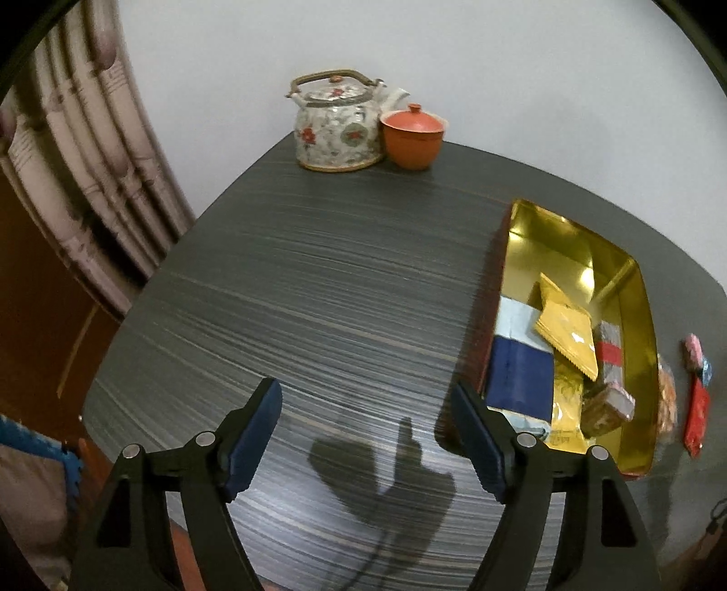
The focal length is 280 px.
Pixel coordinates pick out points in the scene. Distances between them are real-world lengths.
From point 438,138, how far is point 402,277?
200mm

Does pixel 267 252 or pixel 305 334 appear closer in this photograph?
pixel 305 334

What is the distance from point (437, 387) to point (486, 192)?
0.271 meters

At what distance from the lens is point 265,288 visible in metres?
0.243

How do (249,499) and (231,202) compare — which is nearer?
(249,499)

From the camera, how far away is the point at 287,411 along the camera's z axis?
185 millimetres

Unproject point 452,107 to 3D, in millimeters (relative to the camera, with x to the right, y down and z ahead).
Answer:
(139, -322, 350)

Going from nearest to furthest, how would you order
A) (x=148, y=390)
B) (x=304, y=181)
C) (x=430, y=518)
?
(x=430, y=518), (x=148, y=390), (x=304, y=181)

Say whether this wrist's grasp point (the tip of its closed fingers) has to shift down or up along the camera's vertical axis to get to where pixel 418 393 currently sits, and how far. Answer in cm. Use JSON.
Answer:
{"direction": "down", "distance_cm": 2.7}

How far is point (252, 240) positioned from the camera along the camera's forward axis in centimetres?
27.9

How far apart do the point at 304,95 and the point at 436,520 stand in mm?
462

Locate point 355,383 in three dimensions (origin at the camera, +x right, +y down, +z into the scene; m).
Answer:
(-0.007, 0.055, 0.196)

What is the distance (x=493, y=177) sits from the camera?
1.132ft

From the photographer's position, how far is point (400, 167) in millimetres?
350

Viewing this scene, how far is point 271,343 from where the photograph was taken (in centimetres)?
21.4

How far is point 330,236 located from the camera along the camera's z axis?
0.907 feet

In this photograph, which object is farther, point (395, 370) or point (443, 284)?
point (443, 284)

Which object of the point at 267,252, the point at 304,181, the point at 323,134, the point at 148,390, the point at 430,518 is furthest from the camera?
the point at 304,181

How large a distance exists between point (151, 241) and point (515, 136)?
995 mm

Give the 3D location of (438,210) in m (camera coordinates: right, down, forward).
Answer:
(0.083, -0.111, 0.298)

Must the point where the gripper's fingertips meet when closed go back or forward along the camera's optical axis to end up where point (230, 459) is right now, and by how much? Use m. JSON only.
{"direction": "back", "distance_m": 0.067}

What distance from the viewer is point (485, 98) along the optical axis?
1.036 ft

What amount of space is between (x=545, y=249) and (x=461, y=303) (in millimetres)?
138

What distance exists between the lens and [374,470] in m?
0.162

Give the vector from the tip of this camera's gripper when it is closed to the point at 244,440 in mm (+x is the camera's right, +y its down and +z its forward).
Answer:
(-37, 6, -58)

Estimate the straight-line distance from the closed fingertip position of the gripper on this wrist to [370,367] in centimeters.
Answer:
7.2

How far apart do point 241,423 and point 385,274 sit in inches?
7.54
